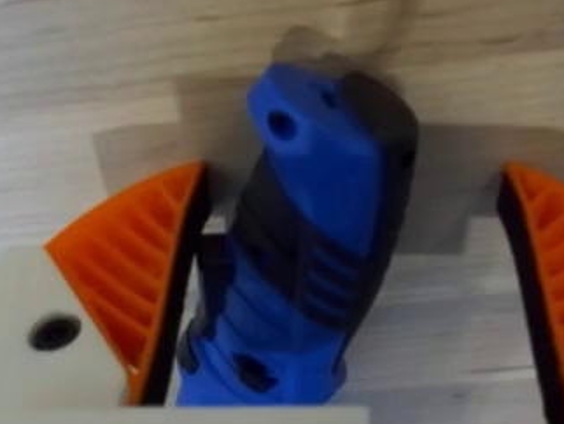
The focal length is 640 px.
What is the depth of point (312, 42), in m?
0.17
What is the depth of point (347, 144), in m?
0.15
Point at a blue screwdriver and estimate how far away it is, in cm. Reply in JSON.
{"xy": [303, 239], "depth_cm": 16.3}
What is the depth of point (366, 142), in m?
0.15
